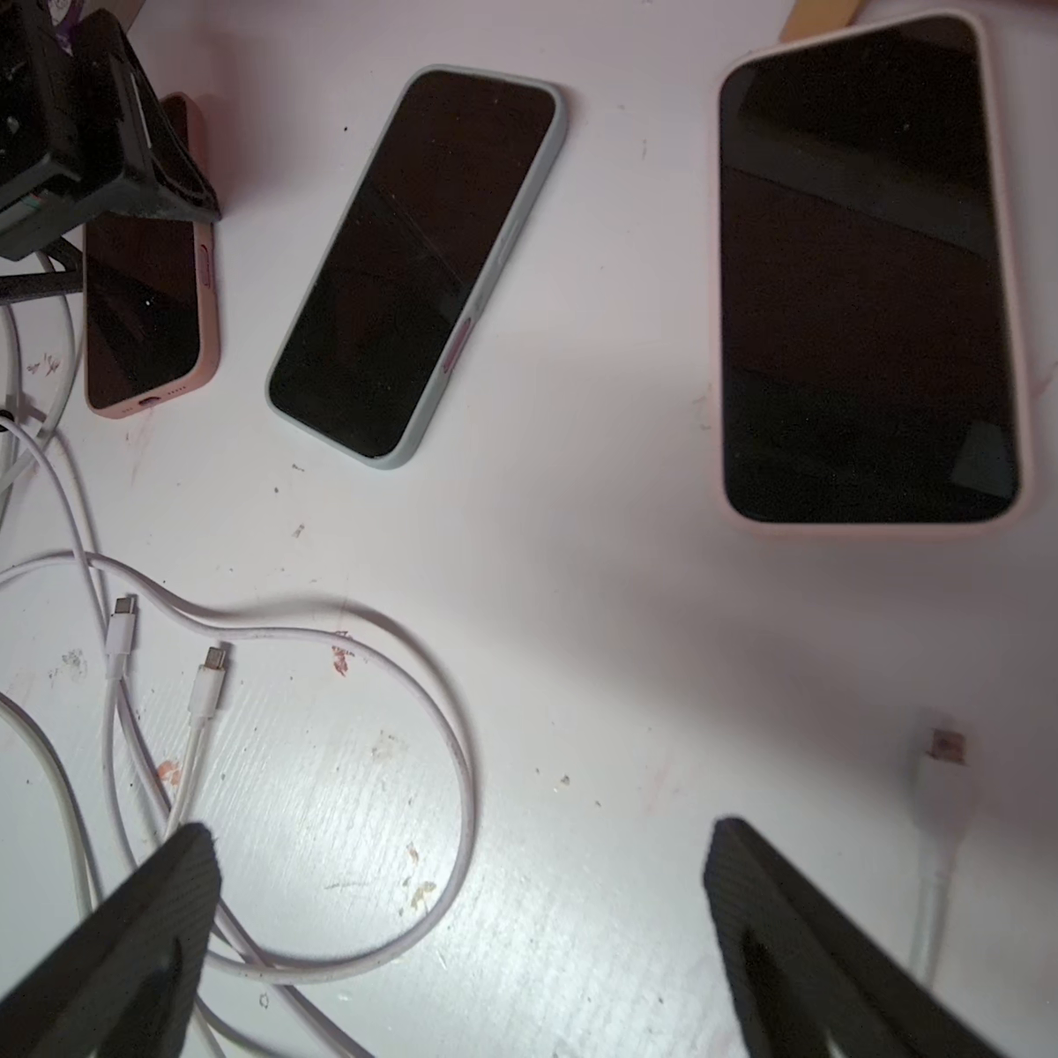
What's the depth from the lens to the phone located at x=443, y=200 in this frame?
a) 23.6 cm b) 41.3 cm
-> a) 23.6 cm
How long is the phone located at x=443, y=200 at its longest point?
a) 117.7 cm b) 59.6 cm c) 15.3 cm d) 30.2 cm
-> c) 15.3 cm
